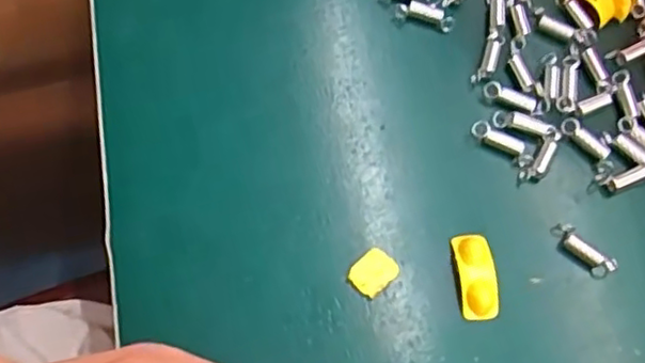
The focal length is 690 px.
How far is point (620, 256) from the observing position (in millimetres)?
282

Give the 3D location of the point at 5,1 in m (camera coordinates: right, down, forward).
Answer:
(-0.185, -0.105, 0.402)

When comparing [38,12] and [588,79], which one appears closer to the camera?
[588,79]

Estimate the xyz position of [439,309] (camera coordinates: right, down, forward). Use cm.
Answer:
(4.5, 4.9, 26.5)

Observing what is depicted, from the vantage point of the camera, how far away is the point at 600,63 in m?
0.308

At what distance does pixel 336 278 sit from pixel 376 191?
4.0cm

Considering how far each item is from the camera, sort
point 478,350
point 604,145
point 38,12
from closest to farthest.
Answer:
point 478,350 → point 604,145 → point 38,12

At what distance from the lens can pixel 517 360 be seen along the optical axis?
0.856 ft

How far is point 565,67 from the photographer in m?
0.302

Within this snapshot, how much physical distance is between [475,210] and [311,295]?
7.6 centimetres

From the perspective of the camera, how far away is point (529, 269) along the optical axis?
0.903ft

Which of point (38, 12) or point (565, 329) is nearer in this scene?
point (565, 329)

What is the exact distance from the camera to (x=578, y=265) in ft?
0.917

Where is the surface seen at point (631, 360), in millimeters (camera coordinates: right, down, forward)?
(119, 69, 265)

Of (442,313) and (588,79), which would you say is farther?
(588,79)

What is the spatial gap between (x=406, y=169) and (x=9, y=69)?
31.9cm

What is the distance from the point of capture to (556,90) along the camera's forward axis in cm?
29.8

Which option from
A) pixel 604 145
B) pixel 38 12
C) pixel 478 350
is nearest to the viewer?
pixel 478 350

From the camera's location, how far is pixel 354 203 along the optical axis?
0.909 ft

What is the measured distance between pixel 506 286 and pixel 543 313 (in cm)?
1.7

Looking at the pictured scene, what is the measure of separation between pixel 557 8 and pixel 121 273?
0.225m

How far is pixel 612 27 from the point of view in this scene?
1.046 feet

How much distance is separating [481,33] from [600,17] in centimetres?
5.6
